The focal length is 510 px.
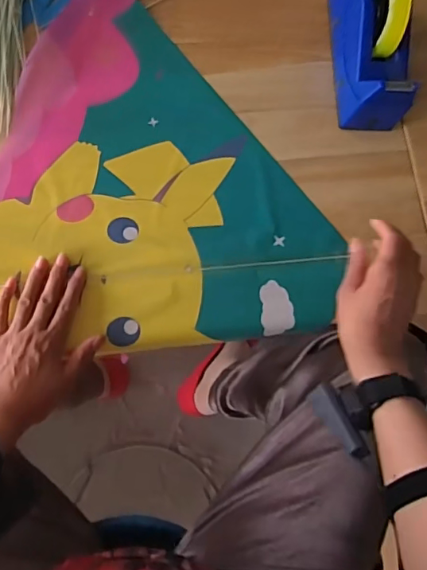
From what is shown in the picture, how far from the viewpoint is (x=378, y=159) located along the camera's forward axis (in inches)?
26.08

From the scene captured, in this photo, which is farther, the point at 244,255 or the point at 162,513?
the point at 162,513

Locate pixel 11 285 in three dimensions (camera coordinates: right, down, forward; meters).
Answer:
(-0.233, -0.002, 0.570)

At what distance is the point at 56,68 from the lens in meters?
0.610

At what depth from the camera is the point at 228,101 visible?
2.132ft

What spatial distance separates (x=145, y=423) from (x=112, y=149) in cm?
68.1

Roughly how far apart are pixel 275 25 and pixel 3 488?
0.649 m

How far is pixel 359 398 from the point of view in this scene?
20.29 inches

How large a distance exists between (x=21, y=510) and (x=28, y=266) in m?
0.253

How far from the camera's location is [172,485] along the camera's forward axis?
108.9 centimetres

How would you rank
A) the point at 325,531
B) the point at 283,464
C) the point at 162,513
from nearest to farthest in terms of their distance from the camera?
the point at 325,531 → the point at 283,464 → the point at 162,513

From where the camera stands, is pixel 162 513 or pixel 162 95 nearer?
pixel 162 95

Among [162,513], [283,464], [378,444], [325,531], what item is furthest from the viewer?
[162,513]

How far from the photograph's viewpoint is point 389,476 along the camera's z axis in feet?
1.599

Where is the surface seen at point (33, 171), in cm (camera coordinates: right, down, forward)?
(-22.3, -14.2, 59.8)

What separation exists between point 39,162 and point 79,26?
195mm

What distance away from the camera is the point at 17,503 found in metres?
0.491

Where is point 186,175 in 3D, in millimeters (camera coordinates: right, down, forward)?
(-35, -140, 626)

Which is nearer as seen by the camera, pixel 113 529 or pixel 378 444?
pixel 378 444

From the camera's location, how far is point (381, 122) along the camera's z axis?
0.642 metres

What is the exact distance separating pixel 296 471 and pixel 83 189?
0.407m

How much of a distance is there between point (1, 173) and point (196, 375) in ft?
1.973

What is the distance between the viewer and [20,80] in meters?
0.603
